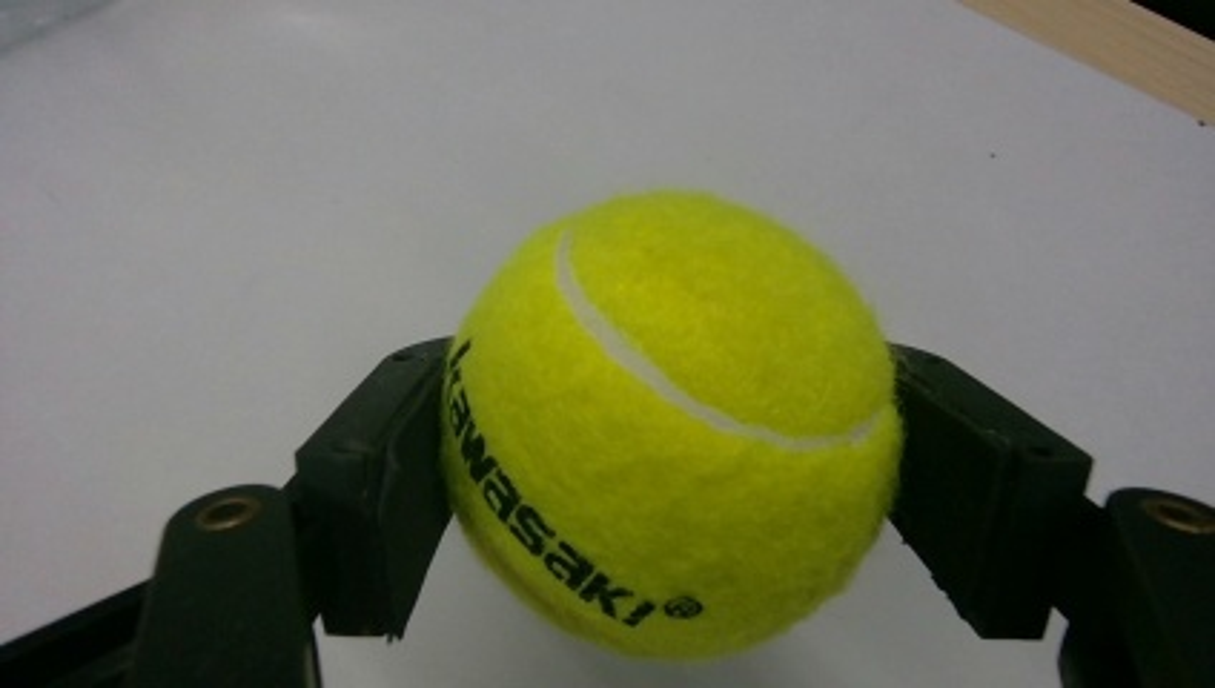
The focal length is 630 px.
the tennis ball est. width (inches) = 2.2
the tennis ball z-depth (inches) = 2.6
